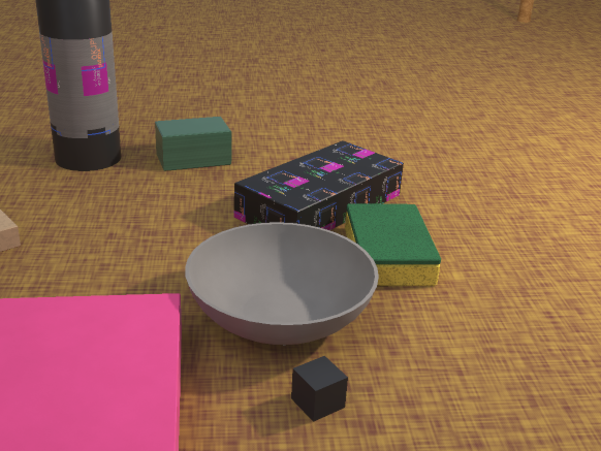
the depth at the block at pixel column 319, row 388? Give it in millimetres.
About 492 mm from the camera.
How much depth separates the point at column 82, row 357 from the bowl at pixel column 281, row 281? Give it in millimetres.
Looks like 151 mm.
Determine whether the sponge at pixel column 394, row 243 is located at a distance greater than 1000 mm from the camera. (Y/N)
N
